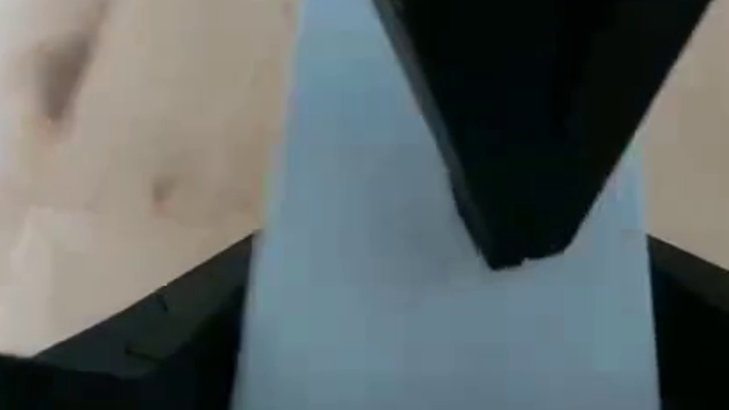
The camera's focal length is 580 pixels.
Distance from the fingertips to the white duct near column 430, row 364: 3.8 cm.
